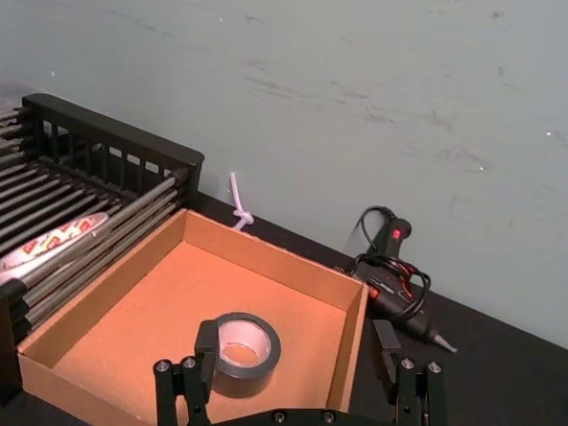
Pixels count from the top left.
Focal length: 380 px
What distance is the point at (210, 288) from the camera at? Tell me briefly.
Maybe 35.7 centimetres.
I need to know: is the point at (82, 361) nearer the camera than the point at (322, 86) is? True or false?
true
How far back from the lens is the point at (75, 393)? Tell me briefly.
21.9 centimetres.
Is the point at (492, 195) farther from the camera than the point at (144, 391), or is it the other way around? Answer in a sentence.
That's the point at (492, 195).
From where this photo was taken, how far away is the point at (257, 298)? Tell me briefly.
Estimated at 36.2 centimetres.
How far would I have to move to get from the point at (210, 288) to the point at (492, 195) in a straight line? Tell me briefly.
30.1 centimetres or so.
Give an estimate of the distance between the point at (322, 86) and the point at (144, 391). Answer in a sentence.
It's about 32.6 centimetres.
